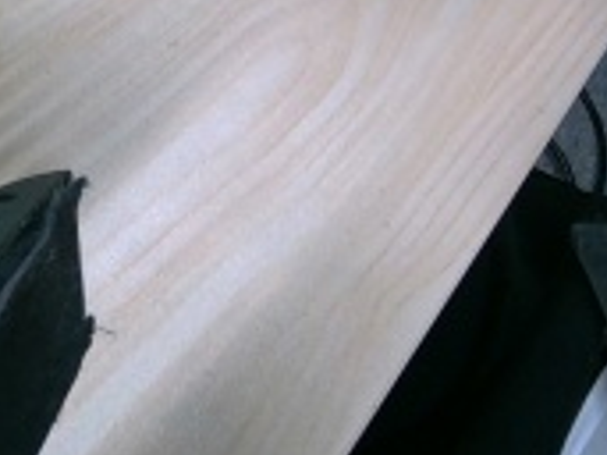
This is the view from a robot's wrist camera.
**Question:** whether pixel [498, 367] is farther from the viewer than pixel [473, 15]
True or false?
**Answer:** True

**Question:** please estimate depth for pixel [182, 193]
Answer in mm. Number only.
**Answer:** 161

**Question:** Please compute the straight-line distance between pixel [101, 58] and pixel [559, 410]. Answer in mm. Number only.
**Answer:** 175

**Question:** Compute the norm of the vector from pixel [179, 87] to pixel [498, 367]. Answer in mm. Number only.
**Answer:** 142

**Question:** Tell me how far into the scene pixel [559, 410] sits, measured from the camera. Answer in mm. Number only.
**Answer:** 248

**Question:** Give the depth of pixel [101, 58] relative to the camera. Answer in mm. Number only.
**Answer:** 173

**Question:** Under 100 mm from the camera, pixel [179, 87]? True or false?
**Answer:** False

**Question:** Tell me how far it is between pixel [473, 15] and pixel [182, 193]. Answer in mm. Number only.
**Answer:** 100

